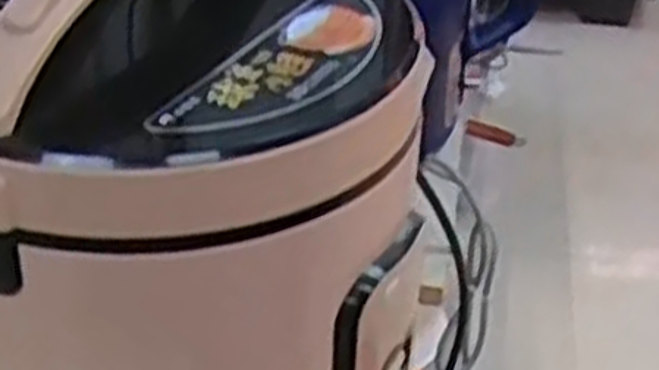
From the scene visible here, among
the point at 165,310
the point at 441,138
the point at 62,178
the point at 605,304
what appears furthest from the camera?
the point at 605,304

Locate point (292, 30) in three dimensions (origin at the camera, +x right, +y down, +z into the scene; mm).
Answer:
(-18, -77, 553)

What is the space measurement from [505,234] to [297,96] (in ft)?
5.796

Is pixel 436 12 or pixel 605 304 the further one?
pixel 605 304

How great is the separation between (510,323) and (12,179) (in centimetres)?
171.7

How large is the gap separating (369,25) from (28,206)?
0.194 m

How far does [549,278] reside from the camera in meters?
2.200

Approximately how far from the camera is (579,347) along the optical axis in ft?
7.072

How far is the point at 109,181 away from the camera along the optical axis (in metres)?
0.449

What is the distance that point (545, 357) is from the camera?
2.098 m

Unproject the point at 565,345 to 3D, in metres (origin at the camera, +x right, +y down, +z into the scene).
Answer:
(0.450, 0.305, 2.141)

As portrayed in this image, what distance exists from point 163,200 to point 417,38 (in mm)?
193

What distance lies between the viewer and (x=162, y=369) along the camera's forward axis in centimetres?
60.9

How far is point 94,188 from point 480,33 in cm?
51.2

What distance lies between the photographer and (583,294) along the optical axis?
2222 mm

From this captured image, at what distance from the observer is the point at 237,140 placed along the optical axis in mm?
476

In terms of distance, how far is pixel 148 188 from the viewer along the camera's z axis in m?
0.452

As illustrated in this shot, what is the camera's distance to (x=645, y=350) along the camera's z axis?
221.2 centimetres

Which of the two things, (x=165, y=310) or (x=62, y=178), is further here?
(x=165, y=310)

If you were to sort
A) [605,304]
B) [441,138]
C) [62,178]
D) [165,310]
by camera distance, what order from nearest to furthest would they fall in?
[62,178] < [165,310] < [441,138] < [605,304]

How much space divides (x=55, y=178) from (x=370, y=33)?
7.01 inches

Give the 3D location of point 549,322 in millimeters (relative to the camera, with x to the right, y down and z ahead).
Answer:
(419, 261, 2141)
